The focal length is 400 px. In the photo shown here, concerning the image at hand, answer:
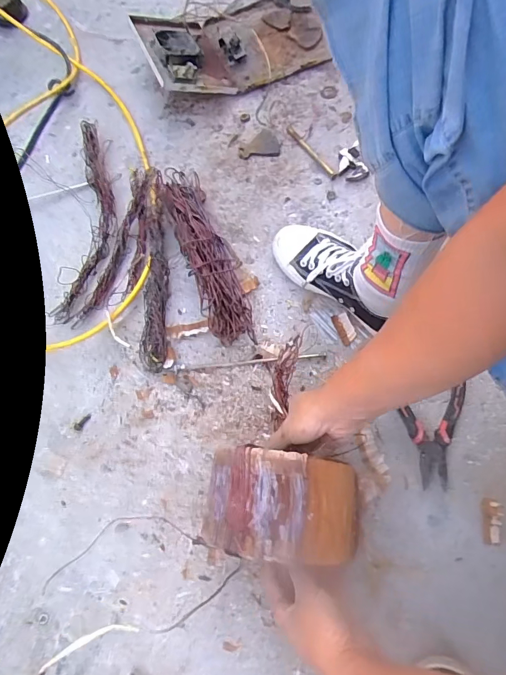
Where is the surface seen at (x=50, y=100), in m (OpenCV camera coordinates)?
(-0.377, -0.440, 0.752)

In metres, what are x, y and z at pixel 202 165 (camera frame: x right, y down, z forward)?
(-0.089, -0.305, 0.717)

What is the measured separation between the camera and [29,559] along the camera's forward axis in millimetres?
515

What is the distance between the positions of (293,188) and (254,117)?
6.93 inches

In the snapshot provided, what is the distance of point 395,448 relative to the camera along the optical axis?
545mm

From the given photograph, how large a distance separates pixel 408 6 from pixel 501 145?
10.8cm

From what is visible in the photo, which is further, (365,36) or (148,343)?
(148,343)

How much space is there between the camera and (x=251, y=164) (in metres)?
0.724

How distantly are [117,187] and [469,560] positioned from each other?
75.6 cm

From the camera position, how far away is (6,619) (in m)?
0.491

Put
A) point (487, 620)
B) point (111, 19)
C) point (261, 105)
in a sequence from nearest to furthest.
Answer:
point (487, 620) → point (261, 105) → point (111, 19)

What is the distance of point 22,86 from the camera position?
798 millimetres

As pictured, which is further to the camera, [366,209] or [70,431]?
[366,209]

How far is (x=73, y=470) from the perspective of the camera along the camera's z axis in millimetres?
552

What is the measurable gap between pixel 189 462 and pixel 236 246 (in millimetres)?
343

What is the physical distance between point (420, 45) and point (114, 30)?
848mm

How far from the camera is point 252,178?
2.343ft

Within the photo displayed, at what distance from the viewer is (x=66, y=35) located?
0.841 m

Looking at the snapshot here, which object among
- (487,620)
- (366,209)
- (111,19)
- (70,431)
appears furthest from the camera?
(111,19)

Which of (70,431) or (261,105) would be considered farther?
(261,105)

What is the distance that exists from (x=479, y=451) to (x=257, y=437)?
11.51 inches

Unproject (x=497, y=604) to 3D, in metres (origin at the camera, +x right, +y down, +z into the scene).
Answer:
(0.285, 0.311, 0.472)

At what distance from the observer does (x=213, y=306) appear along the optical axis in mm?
569
